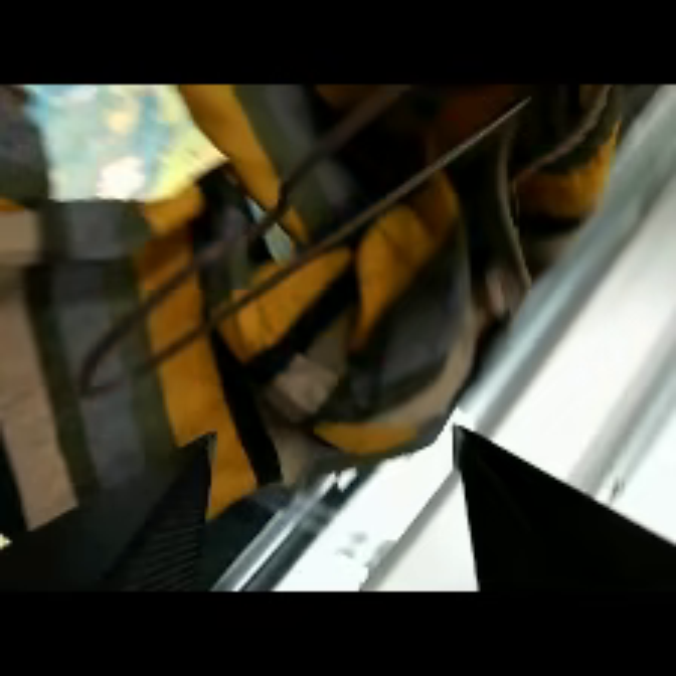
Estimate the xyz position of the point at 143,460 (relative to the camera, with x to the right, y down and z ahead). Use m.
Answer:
(-0.083, 0.053, 0.350)

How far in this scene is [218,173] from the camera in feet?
1.176

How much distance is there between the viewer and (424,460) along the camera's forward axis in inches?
16.61

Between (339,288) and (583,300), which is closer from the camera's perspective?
(339,288)

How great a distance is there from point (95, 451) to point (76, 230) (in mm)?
104

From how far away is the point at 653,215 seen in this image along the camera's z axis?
0.522m

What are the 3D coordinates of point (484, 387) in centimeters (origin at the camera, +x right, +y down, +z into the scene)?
(10.5, 2.4, 45.0)

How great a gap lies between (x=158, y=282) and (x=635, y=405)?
340 mm

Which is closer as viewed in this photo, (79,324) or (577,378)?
(79,324)

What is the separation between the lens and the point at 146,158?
1.174 feet

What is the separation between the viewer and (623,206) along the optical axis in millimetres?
510

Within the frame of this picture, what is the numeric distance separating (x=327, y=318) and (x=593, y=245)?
0.243m

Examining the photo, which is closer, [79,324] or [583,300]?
[79,324]

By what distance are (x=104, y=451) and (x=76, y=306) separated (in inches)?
2.73

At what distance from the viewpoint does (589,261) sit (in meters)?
0.498

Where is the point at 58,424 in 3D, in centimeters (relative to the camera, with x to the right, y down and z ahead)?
(-11.8, 3.4, 33.4)

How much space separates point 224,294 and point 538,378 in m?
0.225

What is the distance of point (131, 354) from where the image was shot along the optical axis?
1.148 feet

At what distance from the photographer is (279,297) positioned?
1.157 ft

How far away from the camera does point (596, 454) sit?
0.483 m

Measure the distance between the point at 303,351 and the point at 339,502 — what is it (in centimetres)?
10.1
